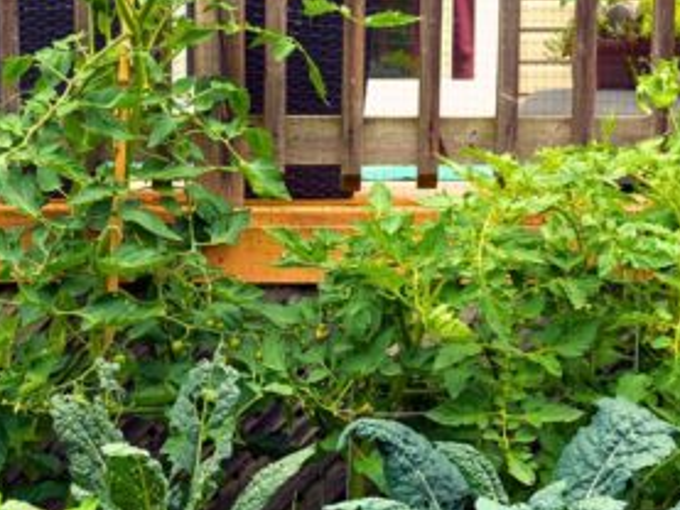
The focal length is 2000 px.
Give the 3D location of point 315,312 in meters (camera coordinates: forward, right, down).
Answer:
(3.58, -0.04, 0.10)

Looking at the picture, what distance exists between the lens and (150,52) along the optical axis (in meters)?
3.55

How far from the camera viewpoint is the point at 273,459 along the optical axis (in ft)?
12.5

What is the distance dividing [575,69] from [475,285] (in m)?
0.70

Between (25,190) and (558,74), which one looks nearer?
(25,190)

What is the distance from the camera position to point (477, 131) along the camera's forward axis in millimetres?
3995

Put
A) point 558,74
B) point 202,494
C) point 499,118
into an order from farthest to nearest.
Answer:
1. point 558,74
2. point 499,118
3. point 202,494

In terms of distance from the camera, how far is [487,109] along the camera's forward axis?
22.4 ft

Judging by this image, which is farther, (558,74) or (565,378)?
(558,74)

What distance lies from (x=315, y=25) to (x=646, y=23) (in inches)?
73.1

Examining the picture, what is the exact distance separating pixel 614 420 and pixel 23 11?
1446mm

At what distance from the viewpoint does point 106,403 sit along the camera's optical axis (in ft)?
11.3

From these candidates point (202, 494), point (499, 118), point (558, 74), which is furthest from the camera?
point (558, 74)

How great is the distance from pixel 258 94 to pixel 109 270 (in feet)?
2.43

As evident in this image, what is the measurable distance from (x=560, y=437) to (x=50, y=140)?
1023 millimetres

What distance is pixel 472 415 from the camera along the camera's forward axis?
11.3 feet

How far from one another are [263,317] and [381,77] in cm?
205

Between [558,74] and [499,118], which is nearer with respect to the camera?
[499,118]

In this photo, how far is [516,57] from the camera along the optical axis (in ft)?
12.9

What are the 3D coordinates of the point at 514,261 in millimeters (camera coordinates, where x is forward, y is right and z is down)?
(3425, 294, 11)

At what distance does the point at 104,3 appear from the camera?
3.61m

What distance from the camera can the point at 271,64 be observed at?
12.6ft

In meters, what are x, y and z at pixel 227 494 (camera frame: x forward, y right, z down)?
(3.91, -0.22, 0.47)
